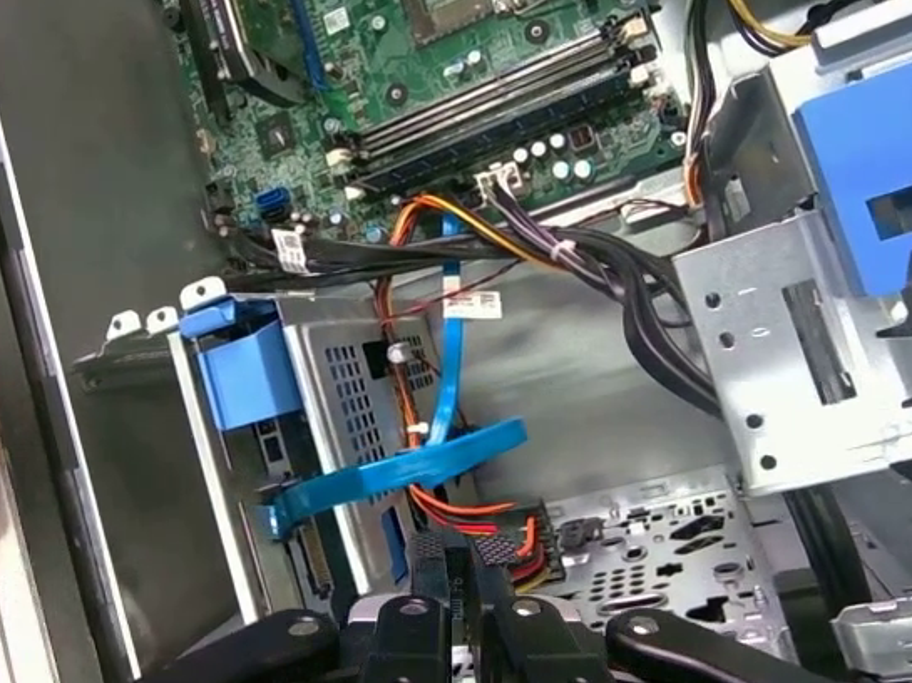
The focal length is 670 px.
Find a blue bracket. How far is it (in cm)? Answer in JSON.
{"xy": [350, 489], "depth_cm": 20.5}
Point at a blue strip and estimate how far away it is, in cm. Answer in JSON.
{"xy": [450, 325], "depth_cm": 28.0}
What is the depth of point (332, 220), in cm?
34.5
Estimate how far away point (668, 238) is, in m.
0.31
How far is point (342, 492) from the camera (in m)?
0.20
